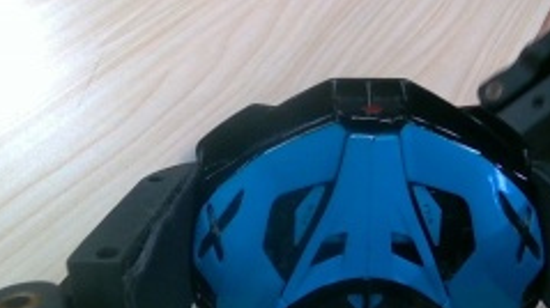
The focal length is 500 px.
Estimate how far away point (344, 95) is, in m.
0.08
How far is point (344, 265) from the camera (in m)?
0.08
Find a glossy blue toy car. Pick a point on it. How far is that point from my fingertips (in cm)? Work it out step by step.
Where the fingertips would meet: at (358, 196), depth ≈ 11.4 cm
Glossy blue toy car: at (367, 242), depth ≈ 7.7 cm
Forward = object depth - fingertip depth = 7.7 - 11.4 = -3.7 cm
Right of the fingertips ≈ -0.2 cm
Down from the fingertips ≈ 0.5 cm
Straight-line distance = √(forward² + right² + down²) = √((-3.7)² + (-0.2)² + 0.5²) = 3.7 cm
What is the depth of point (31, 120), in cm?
26.6
